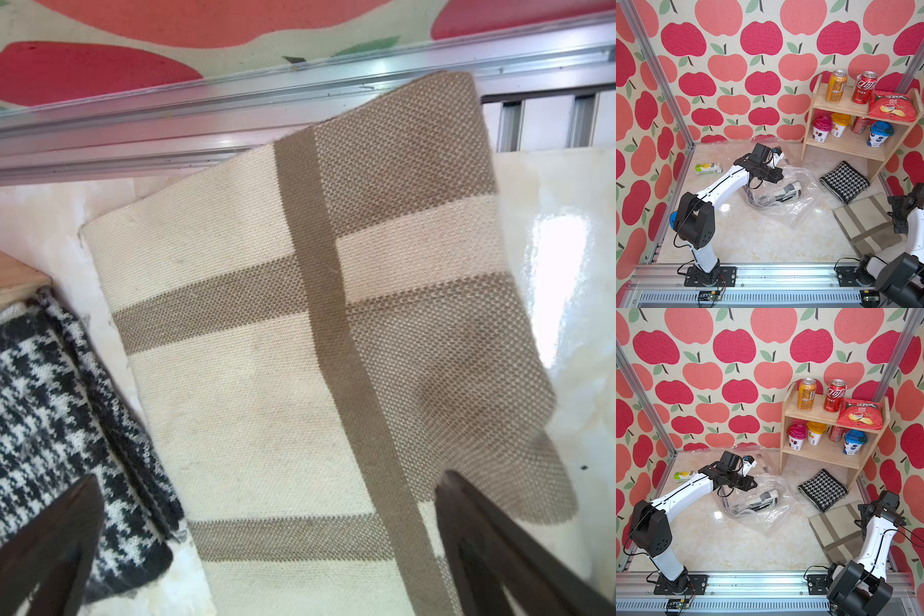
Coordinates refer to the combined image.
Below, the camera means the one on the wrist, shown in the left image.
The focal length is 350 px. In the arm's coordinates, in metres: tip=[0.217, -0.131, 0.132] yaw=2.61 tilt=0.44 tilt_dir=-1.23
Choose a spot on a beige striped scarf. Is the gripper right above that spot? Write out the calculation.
Beige striped scarf: at (249, 399)
Spot straight below the gripper: (326, 368)
Error right in the picture ≈ -0.046 m
Error up in the picture ≈ -0.026 m
Picture right, in the arm's axes = (cos(yaw), sin(yaw)) = (cos(2.61), sin(2.61)) = (-0.862, 0.507)
Picture up, in the arm's axes = (-sin(yaw), cos(yaw)) = (-0.507, -0.862)
Move = error right × picture right + error up × picture up = -0.046 × (-0.862, 0.507) + (-0.026) × (-0.507, -0.862) = (0.053, -0.001) m
Goal = tip + move = (0.217, -0.131) + (0.053, -0.001) = (0.270, -0.132) m
Distance to move = √(0.053² + (-0.001)²) = 0.053 m
Lined up (within 0.02 m)? 0.053 ≥ 0.02, so no
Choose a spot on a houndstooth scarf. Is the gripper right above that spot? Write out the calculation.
Houndstooth scarf: at (26, 415)
Spot straight below the gripper: (326, 368)
Error right in the picture ≈ -0.217 m
Error up in the picture ≈ -0.058 m
Picture right, in the arm's axes = (cos(yaw), sin(yaw)) = (cos(2.61), sin(2.61)) = (-0.862, 0.507)
Picture up, in the arm's axes = (-sin(yaw), cos(yaw)) = (-0.507, -0.862)
Move = error right × picture right + error up × picture up = -0.217 × (-0.862, 0.507) + (-0.058) × (-0.507, -0.862) = (0.216, -0.060) m
Goal = tip + move = (0.217, -0.131) + (0.216, -0.060) = (0.433, -0.191) m
Distance to move = √(0.216² + (-0.060)²) = 0.224 m
Lined up (within 0.02 m)? 0.224 ≥ 0.02, so no
